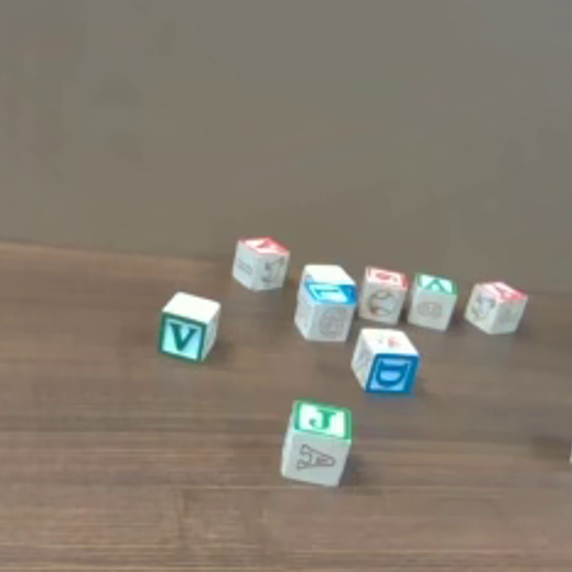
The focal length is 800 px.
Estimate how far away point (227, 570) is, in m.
0.344
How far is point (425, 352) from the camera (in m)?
0.554
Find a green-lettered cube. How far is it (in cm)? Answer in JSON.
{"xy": [187, 335], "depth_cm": 48.5}
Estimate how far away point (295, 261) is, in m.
0.644
